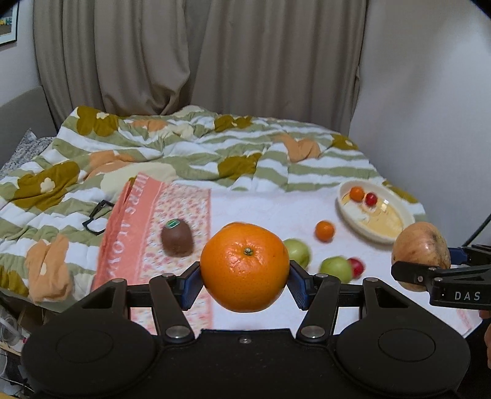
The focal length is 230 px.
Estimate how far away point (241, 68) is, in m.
1.230
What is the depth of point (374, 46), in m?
0.951
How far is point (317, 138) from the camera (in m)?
1.120
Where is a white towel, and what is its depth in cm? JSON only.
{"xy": [270, 212], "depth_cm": 44.7}
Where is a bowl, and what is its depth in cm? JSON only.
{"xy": [348, 218], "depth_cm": 42.2}
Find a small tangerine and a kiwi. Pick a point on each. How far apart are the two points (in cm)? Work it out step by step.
Small tangerine: pixel (324, 230), depth: about 38.7 cm
Kiwi: pixel (177, 238), depth: about 33.5 cm
Gap in the image plane: about 24.2 cm
Depth gap = 38.7 - 33.5 = 5.2 cm
Total distance = sqrt(gap in the image plane^2 + depth gap^2) = sqrt(24.2^2 + 5.2^2) = 24.8 cm
